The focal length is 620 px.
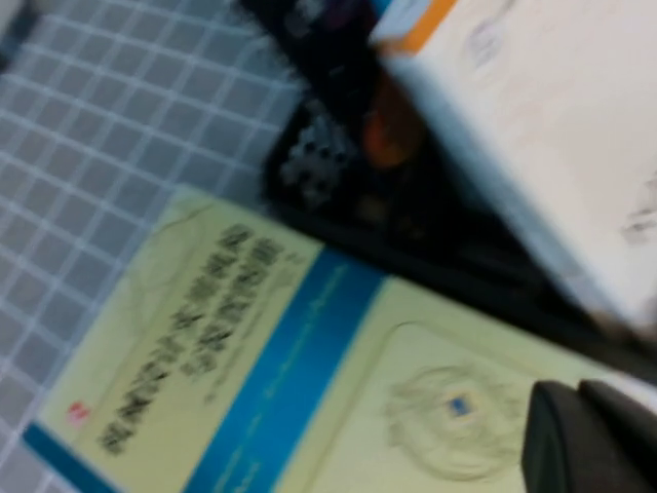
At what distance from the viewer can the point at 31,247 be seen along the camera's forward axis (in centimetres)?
52.2

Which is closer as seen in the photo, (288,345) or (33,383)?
(288,345)

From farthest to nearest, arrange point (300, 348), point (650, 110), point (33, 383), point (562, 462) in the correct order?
point (33, 383), point (300, 348), point (650, 110), point (562, 462)

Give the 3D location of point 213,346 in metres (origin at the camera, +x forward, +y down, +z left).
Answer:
(0.350, 0.049, 0.064)

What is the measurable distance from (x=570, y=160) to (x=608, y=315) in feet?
0.296

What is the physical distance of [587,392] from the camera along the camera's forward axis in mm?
109

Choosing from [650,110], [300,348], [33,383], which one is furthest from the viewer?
[33,383]

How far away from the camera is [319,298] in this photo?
1.112ft

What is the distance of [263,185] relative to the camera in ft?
1.204

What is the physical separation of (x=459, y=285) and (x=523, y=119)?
0.114 metres

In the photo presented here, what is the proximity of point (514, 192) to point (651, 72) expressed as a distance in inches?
2.84

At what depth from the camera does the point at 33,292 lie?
1.653 feet

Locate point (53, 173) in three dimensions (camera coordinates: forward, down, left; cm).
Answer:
(54.4, -7.5, 23.6)

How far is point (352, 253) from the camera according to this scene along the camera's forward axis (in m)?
0.343

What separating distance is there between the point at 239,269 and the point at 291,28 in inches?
5.39

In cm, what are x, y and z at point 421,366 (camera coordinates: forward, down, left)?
(30.6, 5.2, -4.7)

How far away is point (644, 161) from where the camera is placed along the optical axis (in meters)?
0.249

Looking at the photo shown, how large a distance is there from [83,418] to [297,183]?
0.186 m

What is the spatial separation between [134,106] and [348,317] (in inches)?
12.62

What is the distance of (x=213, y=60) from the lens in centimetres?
53.1

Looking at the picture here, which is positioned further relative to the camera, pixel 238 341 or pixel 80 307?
pixel 80 307

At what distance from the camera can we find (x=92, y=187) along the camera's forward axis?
523mm

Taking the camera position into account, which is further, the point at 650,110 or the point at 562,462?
the point at 650,110
